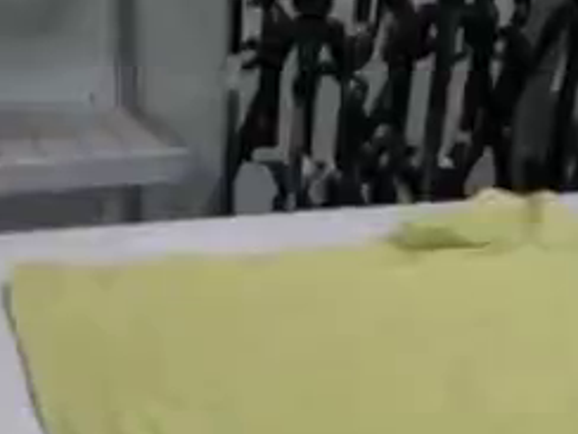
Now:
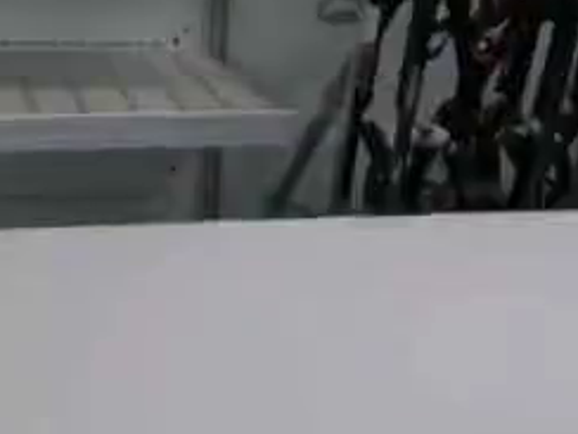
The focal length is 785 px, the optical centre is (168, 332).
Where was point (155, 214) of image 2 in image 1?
hidden
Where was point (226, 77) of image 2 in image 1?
[138, 127]
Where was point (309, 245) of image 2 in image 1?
[131, 240]
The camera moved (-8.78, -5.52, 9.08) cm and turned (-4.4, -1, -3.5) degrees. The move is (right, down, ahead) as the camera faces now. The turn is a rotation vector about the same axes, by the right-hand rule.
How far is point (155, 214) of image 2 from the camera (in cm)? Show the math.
In image 1: hidden, so can't triangulate
Estimated depth ≈ 130.7 cm
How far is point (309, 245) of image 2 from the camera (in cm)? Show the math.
In image 1: (131, 240)
Lens distortion: small
With the camera's turn undone = (131, 240) rotated by (4.4, 1, 3.5) degrees = (152, 177)
Parallax in x = 152 − 309 = -157 px
Pixels from centre = 152 − 168 = -16 px
Depth = (focal length × move right − pixels from centre × move ahead) ÷ parallax = (785 × (-8.78) − (-16) × 9.08) ÷ (-157) = (-6892.3 − (-145.28)) ÷ (-157) = -6747.02 ÷ (-157) = 43.0 cm
